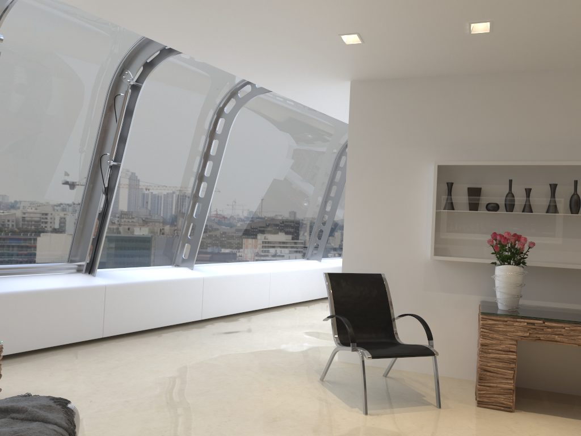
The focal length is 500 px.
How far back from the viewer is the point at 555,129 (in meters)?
4.55

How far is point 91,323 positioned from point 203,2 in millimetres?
3545

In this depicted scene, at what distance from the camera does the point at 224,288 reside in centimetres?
714

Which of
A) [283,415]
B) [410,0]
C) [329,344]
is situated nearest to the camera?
[410,0]

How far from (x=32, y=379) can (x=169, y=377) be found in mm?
1101

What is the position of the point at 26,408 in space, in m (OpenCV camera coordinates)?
(-1.15, 0.83, 2.18)

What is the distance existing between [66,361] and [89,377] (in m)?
0.58

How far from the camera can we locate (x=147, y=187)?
20.4 feet

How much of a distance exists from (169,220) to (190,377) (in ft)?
9.04

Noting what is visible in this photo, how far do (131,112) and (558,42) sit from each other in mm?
4051

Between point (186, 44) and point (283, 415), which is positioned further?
point (186, 44)

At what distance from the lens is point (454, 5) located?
341 cm

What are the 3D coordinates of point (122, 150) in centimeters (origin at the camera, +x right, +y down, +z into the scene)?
(-181, -73, 542)

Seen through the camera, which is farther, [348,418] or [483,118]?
[483,118]

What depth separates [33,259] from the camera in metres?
5.31

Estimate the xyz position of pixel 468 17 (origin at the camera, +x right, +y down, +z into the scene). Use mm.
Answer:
(1267, -1424, 3584)

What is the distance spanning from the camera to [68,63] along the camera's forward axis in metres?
4.92

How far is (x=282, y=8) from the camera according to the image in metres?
3.58

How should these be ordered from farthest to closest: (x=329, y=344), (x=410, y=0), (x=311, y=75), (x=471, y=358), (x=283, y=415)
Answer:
(x=329, y=344) > (x=311, y=75) > (x=471, y=358) > (x=283, y=415) > (x=410, y=0)

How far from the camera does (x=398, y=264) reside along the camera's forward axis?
197 inches

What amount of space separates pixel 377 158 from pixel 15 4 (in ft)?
11.5

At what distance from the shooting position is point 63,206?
5.39 metres

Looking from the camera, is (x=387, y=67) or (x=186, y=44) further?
(x=387, y=67)
